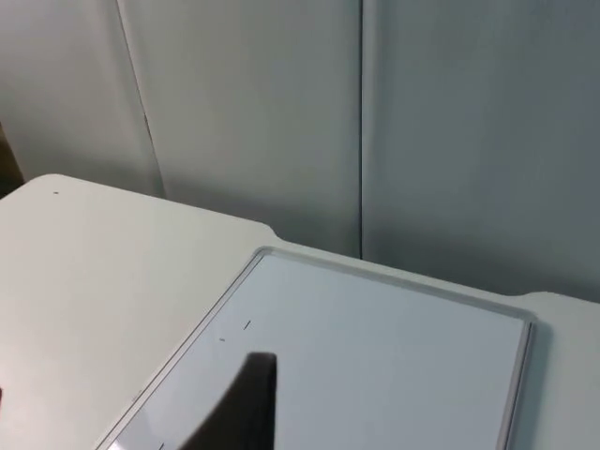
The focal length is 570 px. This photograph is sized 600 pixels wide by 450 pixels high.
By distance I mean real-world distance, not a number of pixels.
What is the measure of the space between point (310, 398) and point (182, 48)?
53.7 centimetres

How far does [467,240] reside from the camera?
2.641ft

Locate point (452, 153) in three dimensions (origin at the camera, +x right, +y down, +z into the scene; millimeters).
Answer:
(196, -113, 734)

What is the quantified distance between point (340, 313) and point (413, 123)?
26.1 centimetres

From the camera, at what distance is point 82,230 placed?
93.3 centimetres

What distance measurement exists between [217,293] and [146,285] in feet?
0.35

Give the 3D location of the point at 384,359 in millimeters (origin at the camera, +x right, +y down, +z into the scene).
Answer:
(100, 138, 667)

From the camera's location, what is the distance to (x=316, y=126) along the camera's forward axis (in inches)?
31.92

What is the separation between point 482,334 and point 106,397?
0.45 meters

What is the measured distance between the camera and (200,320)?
74.1 cm

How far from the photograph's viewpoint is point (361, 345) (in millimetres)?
686

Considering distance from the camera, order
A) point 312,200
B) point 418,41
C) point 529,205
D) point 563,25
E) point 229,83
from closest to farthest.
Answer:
point 563,25, point 418,41, point 529,205, point 229,83, point 312,200

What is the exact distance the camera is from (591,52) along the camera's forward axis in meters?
0.59

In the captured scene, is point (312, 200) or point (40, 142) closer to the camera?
point (312, 200)

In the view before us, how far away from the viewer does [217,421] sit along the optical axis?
86 mm

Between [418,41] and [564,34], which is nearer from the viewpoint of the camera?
[564,34]

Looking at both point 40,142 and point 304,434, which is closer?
point 304,434

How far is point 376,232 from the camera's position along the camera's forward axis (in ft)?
2.88

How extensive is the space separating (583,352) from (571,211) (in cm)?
16.9

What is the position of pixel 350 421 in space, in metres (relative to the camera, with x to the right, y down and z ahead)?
(0.054, 0.190, 0.604)

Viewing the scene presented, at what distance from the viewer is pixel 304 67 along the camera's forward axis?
2.503 ft

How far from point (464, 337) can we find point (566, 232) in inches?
7.54

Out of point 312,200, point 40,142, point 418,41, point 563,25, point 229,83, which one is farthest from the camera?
point 40,142
